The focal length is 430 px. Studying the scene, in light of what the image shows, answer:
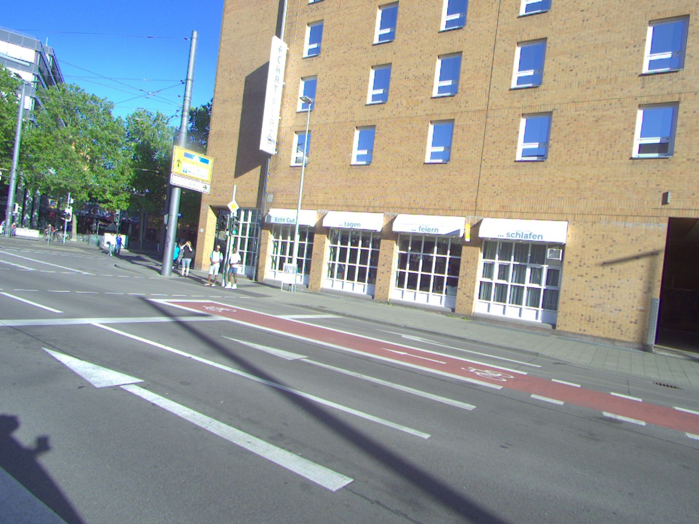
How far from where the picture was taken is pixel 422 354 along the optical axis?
9202 millimetres

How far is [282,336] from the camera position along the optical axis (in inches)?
361

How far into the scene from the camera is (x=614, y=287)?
14.2 meters

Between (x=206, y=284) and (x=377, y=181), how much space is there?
899 cm

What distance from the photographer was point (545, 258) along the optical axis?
51.4 ft

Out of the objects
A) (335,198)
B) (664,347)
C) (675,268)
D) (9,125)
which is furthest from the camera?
(9,125)

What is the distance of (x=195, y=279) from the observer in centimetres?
2172

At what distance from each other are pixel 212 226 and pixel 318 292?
9.49 m

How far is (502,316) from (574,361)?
18.8ft

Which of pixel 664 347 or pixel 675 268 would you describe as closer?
pixel 664 347

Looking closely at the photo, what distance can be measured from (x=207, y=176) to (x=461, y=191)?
1309 centimetres

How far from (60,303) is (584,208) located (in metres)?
15.7

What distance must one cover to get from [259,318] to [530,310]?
10224 millimetres

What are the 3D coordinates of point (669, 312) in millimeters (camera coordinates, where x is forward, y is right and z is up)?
(24171, 18676, -2843)

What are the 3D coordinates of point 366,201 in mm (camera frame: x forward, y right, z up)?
(20113, 807, 2678)

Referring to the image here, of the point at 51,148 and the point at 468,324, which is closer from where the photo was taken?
the point at 468,324

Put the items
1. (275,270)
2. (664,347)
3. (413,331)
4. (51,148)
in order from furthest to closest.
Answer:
1. (51,148)
2. (275,270)
3. (664,347)
4. (413,331)

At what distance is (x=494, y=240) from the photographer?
16856 millimetres

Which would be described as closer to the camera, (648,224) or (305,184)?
(648,224)

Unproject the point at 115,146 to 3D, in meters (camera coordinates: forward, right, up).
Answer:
(65.74, -34.21, 16.33)

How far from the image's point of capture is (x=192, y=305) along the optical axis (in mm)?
12344

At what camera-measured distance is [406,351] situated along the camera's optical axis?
364 inches

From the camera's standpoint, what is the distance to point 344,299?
64.1 ft
